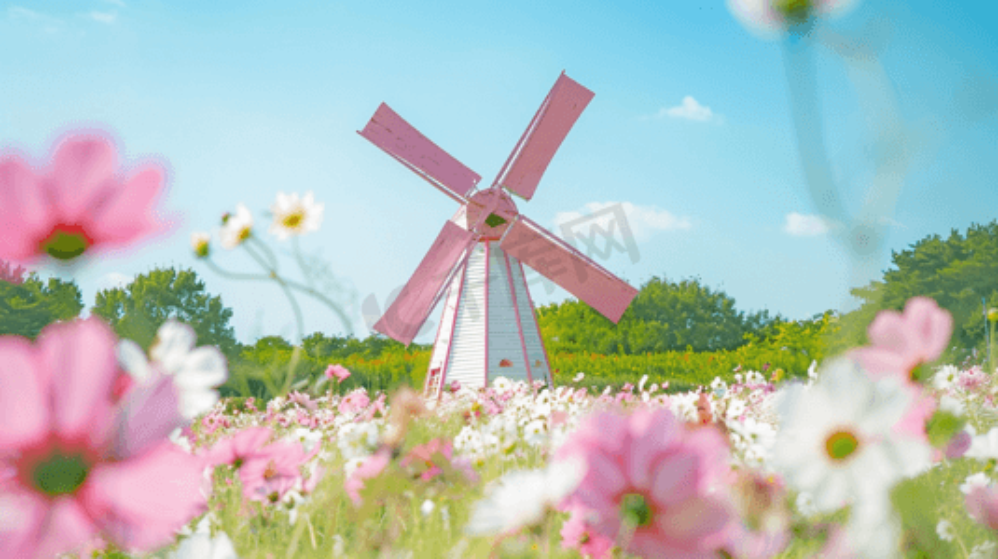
**From this vantage point, how far off is the pink cosmos flower at <905, 338>? Report lengths in cm.**
roughly 57.9cm

**Tell me how far into the scene pixel <109, 226> sits, measured from the camera. Report lengths in cm.**
roughly 51.0cm

**Say the depth of pixel <642, 438>. Report lengths in cm.**
roughly 54.5cm

**I'd like to know the distance between the pink cosmos flower at <905, 338> and pixel <642, 438>. Report lengths in cm.**
roughly 18.4cm

**How far is pixel <150, 226> from where the picture was taken? Report lengths in cm.**
roughly 51.1cm

**Along the viewing direction, how far away is pixel <827, 448>? Report lengths in cm.**
roughly 55.5cm

